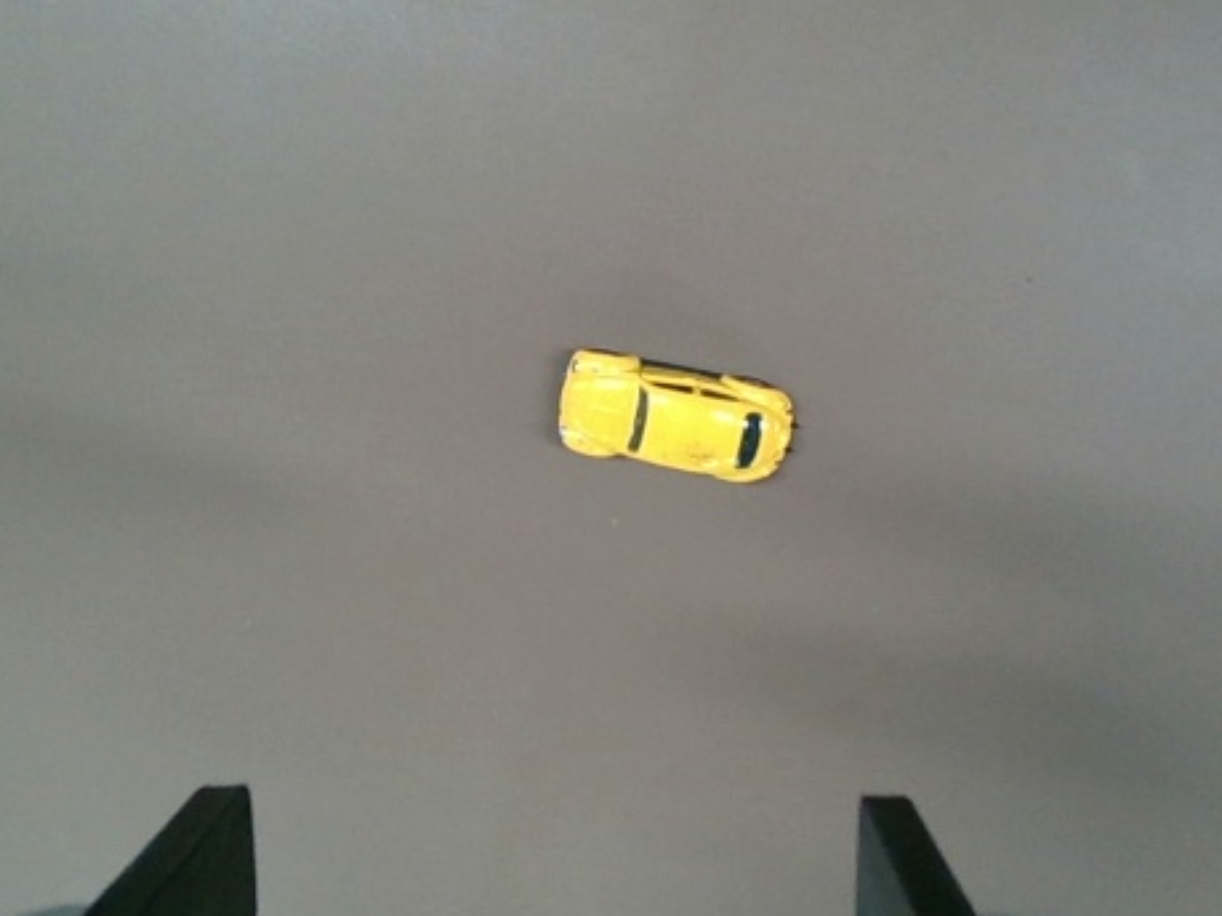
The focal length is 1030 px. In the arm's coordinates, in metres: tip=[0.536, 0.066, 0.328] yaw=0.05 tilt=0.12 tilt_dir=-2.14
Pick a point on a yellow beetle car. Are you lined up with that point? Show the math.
Yellow beetle car: at (674, 414)
Going straight down, the gripper lands at: (646, 435)
Error right in the image ≈ 0.011 m
Error up in the image ≈ 0.009 m
Image right, in the arm's axes = (cos(yaw), sin(yaw)) = (cos(0.05), sin(0.05)) = (0.999, 0.050)
Image up, in the arm's axes = (-sin(yaw), cos(yaw)) = (-0.050, 0.999)
Move = error right · image right + error up · image up = 0.011 · (0.999, 0.050) + 0.009 · (-0.050, 0.999) = (0.011, 0.010) m
Goal = tip + move = (0.536, 0.066) + (0.011, 0.010) = (0.547, 0.076) m
Length of the move = √(0.011² + 0.010²) = 0.015 m
Lined up (within 0.02 m)? 0.015 < 0.02, so yes
